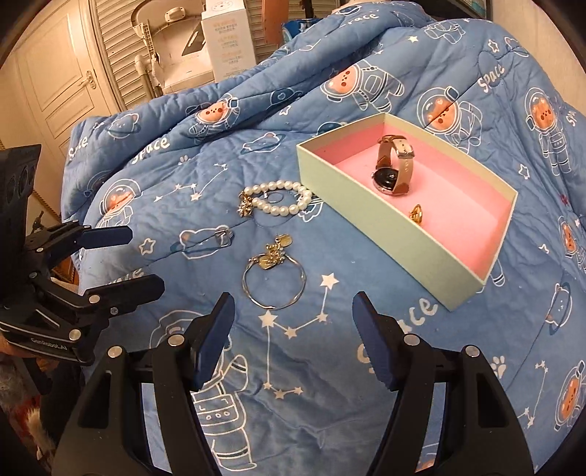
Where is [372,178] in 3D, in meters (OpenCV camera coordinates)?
(0.091, -0.065, 0.240)

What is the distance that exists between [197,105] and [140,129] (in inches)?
4.03

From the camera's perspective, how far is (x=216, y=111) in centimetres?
29.0

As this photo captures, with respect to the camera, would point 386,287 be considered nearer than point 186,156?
Yes

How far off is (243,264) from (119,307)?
0.111m

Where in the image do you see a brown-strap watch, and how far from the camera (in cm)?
(392,164), 25.3 cm

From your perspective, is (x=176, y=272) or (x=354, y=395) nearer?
(x=354, y=395)

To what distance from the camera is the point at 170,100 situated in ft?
0.899

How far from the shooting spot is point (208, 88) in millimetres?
300

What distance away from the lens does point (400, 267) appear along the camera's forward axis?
170 mm

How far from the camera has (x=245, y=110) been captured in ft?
0.974

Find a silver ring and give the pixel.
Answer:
[222,236]

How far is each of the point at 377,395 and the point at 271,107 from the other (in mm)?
377

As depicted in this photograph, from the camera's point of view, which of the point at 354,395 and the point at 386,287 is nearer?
the point at 354,395

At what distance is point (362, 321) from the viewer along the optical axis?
0.100 m

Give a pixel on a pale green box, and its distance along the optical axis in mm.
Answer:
(370, 216), 174 mm

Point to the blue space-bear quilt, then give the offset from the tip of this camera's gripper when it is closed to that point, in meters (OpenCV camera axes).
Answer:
[366,73], offset (0.097, -0.253, 0.102)

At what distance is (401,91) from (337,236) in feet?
0.735

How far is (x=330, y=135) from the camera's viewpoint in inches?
8.78

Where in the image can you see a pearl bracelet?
[278, 199]

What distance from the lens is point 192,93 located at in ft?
0.947

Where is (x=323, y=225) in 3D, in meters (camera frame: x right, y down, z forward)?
(0.029, -0.010, 0.207)
